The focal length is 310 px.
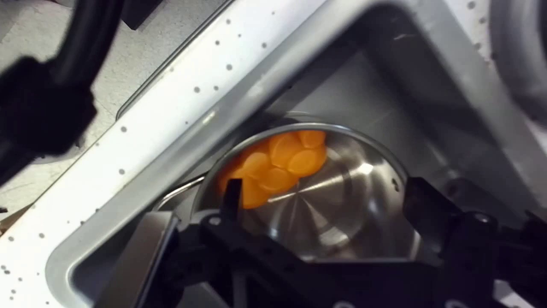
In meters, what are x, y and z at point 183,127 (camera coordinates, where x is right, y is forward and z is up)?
(-0.044, 0.154, 0.013)

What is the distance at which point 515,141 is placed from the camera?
149 millimetres

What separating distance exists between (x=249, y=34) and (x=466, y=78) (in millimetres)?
99

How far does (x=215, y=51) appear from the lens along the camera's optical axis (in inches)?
5.64

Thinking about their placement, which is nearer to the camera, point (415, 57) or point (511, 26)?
point (511, 26)

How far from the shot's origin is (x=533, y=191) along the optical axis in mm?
157

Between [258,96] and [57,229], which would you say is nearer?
[258,96]

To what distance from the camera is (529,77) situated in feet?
0.437

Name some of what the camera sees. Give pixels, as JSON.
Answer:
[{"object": "silver pot", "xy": [338, 213]}]

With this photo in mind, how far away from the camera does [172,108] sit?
15.2cm

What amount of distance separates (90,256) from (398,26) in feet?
0.683

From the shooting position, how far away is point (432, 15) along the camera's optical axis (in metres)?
0.133

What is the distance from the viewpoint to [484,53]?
0.140 metres

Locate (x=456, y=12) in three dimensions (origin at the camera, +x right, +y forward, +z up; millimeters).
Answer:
(80, 137, 62)

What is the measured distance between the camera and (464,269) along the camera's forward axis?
8.3cm

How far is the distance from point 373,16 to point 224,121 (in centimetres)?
8.8

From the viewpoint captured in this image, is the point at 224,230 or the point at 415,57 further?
the point at 415,57

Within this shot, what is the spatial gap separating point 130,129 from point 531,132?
0.629 feet
